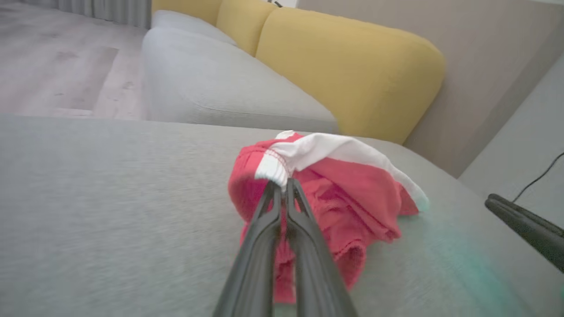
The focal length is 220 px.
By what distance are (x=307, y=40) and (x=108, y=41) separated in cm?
188.6

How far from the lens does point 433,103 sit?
866 mm

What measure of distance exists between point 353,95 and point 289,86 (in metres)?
0.264

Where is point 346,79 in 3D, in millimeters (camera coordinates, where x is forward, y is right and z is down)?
(835, 254, -348)

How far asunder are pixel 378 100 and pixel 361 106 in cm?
6.2

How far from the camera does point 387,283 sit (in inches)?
8.11

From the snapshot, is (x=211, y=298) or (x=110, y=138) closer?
(x=211, y=298)

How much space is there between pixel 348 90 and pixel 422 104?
11.32 inches

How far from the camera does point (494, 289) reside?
0.866ft

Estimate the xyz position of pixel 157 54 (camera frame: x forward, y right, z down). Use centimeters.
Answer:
(82.0, -48.5, -44.2)

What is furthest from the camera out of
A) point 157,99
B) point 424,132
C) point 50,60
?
point 50,60

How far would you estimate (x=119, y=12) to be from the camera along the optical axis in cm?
252.0

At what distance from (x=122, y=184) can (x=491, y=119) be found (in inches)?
42.43

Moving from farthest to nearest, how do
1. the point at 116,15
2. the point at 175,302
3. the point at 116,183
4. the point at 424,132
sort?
1. the point at 116,15
2. the point at 424,132
3. the point at 116,183
4. the point at 175,302

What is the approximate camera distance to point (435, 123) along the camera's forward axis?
0.867 meters

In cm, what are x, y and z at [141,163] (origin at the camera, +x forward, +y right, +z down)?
(22.5, -14.8, -0.5)

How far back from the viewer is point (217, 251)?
0.172 metres

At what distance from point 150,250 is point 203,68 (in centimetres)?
66.3

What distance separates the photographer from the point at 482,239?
1.160 feet

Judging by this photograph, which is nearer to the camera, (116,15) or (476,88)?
(476,88)

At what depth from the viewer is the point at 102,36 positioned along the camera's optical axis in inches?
73.99

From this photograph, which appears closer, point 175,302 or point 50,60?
point 175,302

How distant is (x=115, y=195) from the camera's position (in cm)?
18.3
